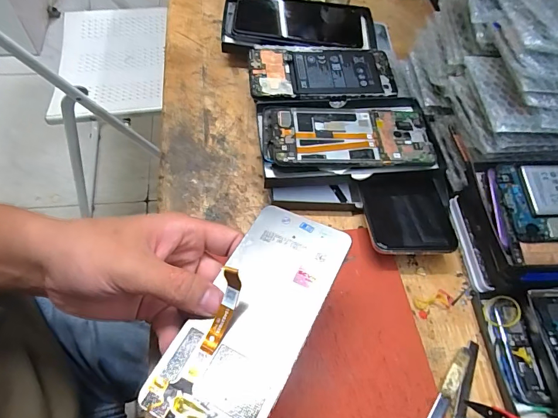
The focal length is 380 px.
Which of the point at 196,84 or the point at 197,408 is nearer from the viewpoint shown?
the point at 197,408

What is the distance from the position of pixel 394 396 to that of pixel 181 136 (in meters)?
0.32

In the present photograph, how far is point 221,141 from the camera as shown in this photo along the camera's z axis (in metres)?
0.41

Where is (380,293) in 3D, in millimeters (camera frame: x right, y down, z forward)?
(89, 74, 335)

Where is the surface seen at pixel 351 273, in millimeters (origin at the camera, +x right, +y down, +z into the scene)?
(65, 57, 339)

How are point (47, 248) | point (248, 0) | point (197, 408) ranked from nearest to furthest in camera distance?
point (197, 408) → point (47, 248) → point (248, 0)

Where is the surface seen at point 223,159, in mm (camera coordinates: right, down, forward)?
(-58, -52, 401)

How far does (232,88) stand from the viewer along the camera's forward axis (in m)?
0.45

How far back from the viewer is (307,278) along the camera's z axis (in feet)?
0.83

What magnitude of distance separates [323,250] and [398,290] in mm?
113

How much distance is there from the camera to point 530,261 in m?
0.30

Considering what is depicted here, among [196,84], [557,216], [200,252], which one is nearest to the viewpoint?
[200,252]

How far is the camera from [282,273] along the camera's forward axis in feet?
0.85

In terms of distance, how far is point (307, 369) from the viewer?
29.3 cm

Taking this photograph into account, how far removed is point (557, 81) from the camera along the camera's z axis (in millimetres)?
282

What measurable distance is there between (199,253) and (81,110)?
0.64 meters

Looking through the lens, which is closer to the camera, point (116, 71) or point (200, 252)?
point (200, 252)

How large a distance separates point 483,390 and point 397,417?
3.00 inches

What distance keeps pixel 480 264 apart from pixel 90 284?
31.4 centimetres

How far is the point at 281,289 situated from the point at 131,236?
102 millimetres

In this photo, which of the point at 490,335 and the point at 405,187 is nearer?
the point at 490,335

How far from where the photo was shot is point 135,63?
0.88 meters

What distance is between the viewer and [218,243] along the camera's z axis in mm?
279
